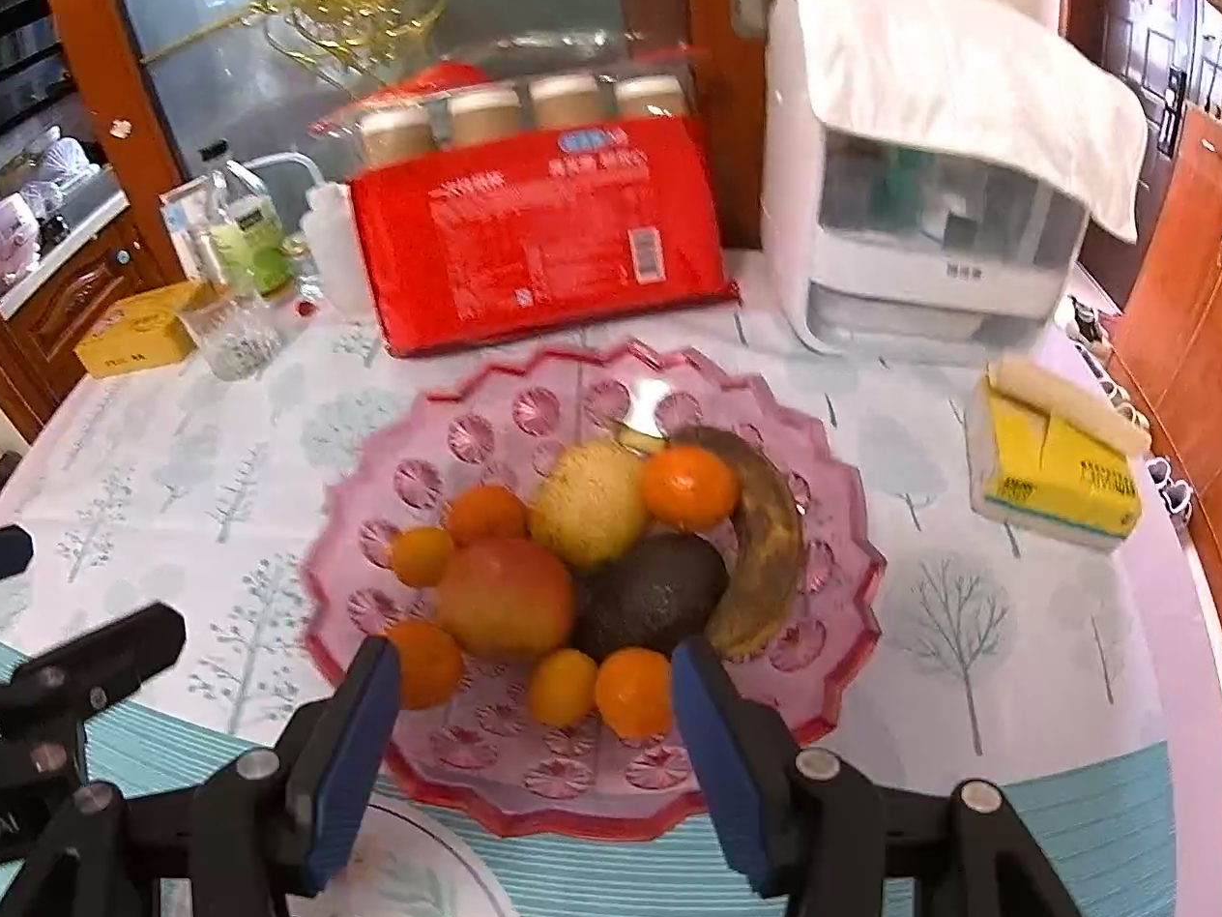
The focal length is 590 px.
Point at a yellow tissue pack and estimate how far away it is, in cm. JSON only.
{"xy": [1034, 471], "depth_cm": 27.1}
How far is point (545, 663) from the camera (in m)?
0.263
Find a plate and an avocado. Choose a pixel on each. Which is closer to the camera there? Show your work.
Plate: pixel (476, 755), depth ≈ 23.1 cm
Avocado: pixel (664, 589), depth ≈ 26.2 cm
Comparison: 23.1 < 26.2
Closer: plate
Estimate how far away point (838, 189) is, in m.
0.310
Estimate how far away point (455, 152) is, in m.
0.378
